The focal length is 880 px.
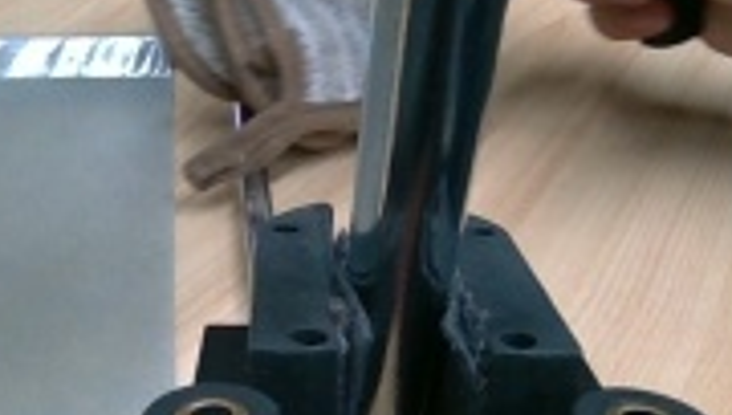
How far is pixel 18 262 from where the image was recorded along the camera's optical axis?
241mm

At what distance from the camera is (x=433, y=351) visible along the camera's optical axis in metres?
0.089

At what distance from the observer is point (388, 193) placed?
0.262 feet

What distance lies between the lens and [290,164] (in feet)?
0.971

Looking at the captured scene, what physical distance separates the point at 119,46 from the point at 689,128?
223mm

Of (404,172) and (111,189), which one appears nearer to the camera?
(404,172)

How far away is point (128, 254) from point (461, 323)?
0.179 metres

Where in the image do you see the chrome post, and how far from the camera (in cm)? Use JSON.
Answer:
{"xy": [433, 50], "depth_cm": 7.3}

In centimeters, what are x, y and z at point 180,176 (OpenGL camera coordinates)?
(-6.0, 1.0, -28.3)

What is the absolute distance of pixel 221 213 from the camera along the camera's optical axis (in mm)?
270

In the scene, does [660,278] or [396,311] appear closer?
[396,311]

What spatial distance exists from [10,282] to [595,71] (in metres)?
0.252

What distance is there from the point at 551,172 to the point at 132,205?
14.2cm

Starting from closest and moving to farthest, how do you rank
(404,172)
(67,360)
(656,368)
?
1. (404,172)
2. (67,360)
3. (656,368)

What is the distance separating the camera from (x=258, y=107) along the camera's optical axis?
0.300 m

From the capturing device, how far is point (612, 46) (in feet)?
1.307

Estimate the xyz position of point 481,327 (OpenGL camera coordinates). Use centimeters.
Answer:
(1.1, -1.1, -8.3)

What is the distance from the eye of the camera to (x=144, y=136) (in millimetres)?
299
